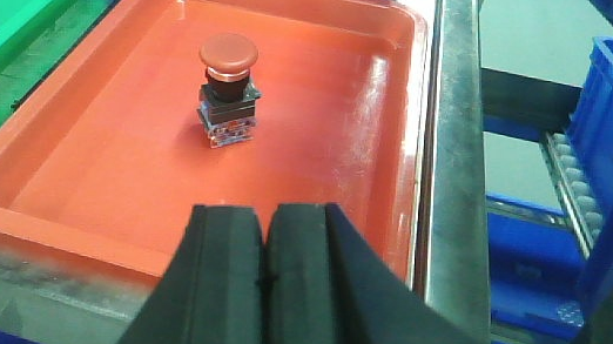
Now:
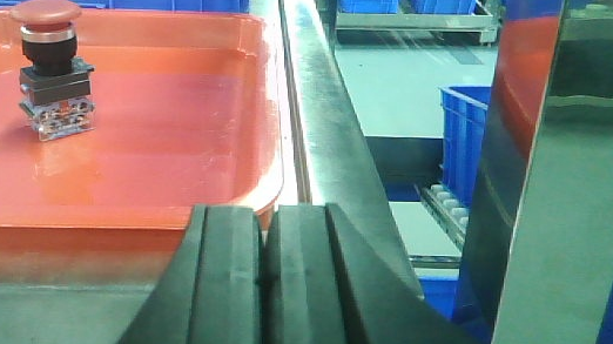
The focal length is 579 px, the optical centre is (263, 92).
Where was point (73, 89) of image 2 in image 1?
[241, 113]
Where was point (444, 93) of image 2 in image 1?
[596, 48]
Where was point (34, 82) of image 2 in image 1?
[212, 107]
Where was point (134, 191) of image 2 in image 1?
hidden
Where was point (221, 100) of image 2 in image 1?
[362, 114]
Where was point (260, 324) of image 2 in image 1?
on the gripper
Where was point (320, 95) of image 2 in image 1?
[454, 144]
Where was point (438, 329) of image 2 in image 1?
on the gripper
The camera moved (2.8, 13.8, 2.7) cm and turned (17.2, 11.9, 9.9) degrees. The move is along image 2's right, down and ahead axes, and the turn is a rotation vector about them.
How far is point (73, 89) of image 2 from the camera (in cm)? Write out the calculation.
Match in image 1: (241, 113)
Lens distortion: small
Corrected for the turn = (241, 113) rotated by (-17.2, -11.9, -9.9) degrees = (133, 313)
Parallax in y = 313 − 89 = 224 px
Pixels from centre = 313 − 92 = 221 px
Depth = (focal length × move down − pixels from centre × move ahead) / parallax = (579 × 13.8 − 221 × 2.7) / 224 = (7990.2 − 596.7) / 224 = 7393.5 / 224 = 33.0 cm
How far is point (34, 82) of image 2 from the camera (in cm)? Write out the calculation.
Match in image 1: (212, 107)
Lens distortion: small
Corrected for the turn = (212, 107) rotated by (-17.2, -11.9, -9.9) degrees = (99, 313)
Parallax in y = 313 − 82 = 231 px
Pixels from centre = 313 − 92 = 221 px
Depth = (focal length × move down − pixels from centre × move ahead) / parallax = (579 × 13.8 − 221 × 2.7) / 231 = (7990.2 − 596.7) / 231 = 7393.5 / 231 = 32.0 cm
